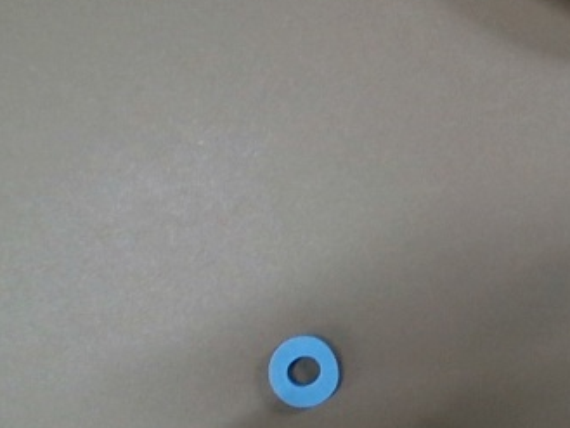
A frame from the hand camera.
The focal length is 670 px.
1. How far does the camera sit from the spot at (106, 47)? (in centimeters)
approx. 25.1 centimeters
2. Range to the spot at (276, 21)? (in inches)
approx. 9.9 inches
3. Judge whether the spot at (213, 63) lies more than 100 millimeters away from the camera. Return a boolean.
true
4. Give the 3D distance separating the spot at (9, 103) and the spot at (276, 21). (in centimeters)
approx. 10.1 centimeters
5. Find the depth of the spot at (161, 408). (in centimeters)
approx. 24.0 centimeters
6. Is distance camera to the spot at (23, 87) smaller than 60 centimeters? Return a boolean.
true
